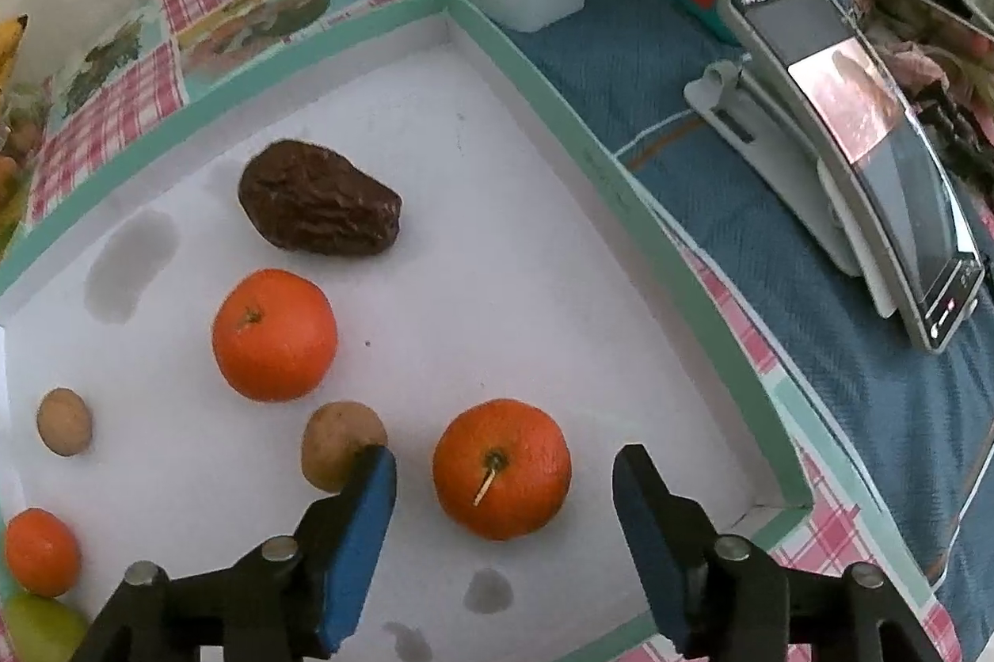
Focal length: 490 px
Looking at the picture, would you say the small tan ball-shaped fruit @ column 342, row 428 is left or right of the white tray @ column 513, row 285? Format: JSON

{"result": "left"}

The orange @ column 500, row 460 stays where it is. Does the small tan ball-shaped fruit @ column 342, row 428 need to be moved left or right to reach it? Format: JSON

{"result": "right"}

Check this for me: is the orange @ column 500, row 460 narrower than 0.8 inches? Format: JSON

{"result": false}

